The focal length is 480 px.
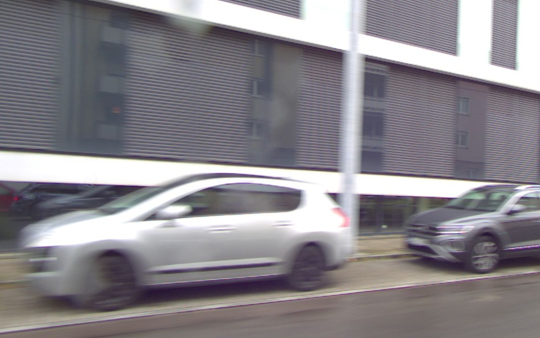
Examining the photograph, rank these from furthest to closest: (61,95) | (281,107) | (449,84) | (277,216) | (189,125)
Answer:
(449,84) > (281,107) > (189,125) > (61,95) > (277,216)

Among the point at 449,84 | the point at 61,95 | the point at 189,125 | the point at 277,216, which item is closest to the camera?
the point at 277,216

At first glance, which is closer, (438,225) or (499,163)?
(438,225)

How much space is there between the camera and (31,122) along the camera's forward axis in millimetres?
10180

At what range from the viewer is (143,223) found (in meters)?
6.06

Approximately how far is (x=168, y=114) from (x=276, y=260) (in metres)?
5.60

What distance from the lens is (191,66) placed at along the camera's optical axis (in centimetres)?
1143

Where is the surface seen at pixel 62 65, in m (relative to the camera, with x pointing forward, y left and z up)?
(10.38, 4.10, 1.97)

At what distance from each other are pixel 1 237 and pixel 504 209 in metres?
9.60

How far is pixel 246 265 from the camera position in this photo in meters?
6.58

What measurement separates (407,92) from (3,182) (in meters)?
10.1

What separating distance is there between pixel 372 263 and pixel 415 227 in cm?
106

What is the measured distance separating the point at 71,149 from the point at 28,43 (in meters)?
2.09

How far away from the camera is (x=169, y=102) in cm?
1118

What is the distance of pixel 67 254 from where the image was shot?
18.8 ft

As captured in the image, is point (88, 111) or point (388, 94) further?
point (388, 94)

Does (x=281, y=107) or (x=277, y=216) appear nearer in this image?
(x=277, y=216)

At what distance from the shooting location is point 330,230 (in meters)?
7.08

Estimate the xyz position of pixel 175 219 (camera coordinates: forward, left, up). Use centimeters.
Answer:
(625, 116, -60)

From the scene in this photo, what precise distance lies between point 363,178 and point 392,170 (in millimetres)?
1326

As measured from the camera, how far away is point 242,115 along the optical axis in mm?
11824

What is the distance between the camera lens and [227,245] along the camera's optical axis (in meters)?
6.44

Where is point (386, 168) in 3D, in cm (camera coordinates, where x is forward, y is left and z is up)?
(1352, -331, 1)
